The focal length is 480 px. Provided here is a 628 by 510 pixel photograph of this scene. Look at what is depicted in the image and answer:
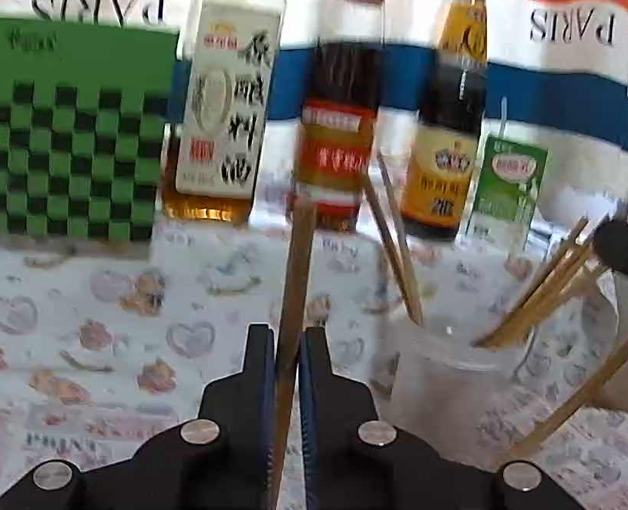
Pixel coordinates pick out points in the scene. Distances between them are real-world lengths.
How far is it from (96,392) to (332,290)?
0.659ft

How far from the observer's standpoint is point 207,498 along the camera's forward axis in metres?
0.070

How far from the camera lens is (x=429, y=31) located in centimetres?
37.9

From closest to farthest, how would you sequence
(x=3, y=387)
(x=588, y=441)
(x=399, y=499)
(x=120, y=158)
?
(x=399, y=499), (x=120, y=158), (x=3, y=387), (x=588, y=441)

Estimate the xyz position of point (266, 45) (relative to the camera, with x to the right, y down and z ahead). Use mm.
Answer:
(-33, -149, 313)

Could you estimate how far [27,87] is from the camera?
21.8cm

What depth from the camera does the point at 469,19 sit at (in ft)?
1.185

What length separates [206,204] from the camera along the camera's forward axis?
1.121 feet

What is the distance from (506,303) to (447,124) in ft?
0.629

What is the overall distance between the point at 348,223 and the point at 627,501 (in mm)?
349

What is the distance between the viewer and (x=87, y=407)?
321 mm

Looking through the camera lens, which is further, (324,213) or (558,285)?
(324,213)

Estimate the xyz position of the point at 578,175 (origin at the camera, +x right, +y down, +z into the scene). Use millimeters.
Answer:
(260, -72, 407)

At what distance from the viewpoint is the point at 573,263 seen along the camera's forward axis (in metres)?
0.320

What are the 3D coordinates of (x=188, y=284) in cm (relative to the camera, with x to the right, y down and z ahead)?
(-8.8, 2.1, 32.4)

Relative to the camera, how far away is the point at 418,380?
345mm

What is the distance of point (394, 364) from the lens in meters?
0.425

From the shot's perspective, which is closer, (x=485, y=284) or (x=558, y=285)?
(x=558, y=285)

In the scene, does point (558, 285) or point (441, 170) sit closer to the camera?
point (558, 285)

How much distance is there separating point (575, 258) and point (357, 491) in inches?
12.36

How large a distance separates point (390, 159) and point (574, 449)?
32.4 centimetres

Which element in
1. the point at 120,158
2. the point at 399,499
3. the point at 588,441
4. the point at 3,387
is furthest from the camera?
the point at 588,441

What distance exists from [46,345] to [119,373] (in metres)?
0.059
